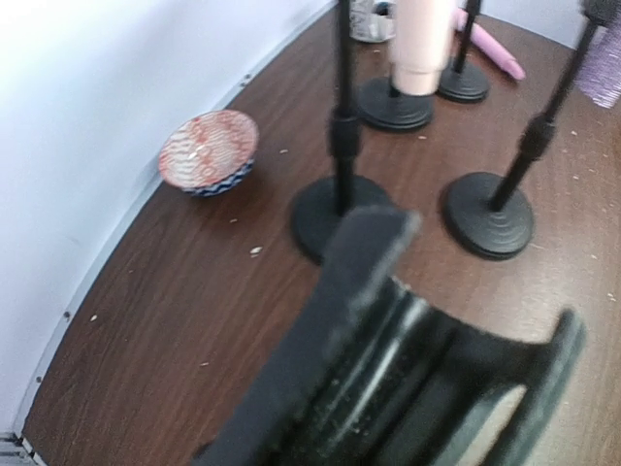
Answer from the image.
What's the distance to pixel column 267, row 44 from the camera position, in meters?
0.524 m
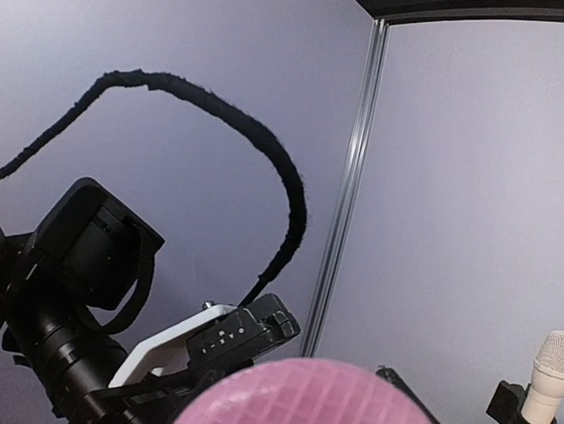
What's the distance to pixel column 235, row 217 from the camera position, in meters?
0.572 m
